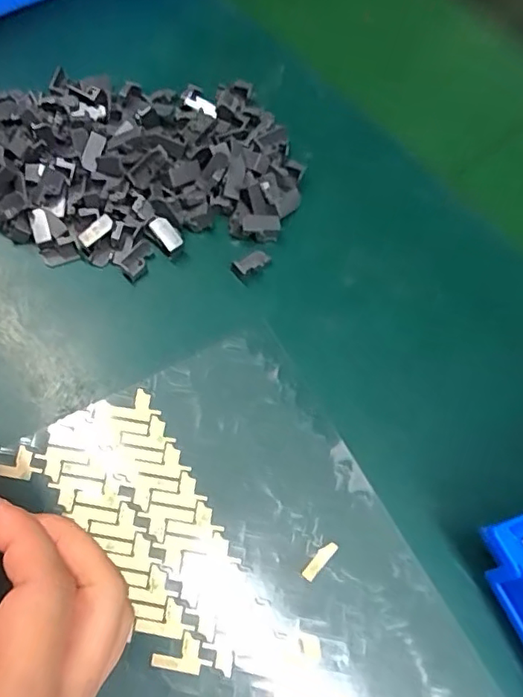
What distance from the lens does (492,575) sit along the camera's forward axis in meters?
0.260

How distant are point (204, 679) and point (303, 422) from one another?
133 mm

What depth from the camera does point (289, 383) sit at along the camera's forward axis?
30.7 centimetres

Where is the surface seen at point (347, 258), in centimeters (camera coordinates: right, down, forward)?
(4.3, -4.7, 34.2)

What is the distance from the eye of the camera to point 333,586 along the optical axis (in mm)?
264

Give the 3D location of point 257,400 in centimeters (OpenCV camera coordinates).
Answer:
(-0.5, 2.9, 30.1)

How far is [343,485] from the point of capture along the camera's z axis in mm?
288

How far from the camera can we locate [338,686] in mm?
247

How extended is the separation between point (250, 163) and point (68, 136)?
10.8 cm

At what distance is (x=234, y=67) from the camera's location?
15.38 inches

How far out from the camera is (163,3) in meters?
0.411

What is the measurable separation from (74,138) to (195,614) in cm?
27.1

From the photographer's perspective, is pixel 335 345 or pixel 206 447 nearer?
pixel 206 447

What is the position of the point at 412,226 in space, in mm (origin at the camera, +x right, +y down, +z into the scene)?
(79, -65, 356)

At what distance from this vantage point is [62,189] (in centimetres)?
32.3

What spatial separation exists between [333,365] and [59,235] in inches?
6.64

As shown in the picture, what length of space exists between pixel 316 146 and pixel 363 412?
0.552 feet

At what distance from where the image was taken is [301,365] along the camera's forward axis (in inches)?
12.31

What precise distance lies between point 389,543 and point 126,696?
14.2 centimetres
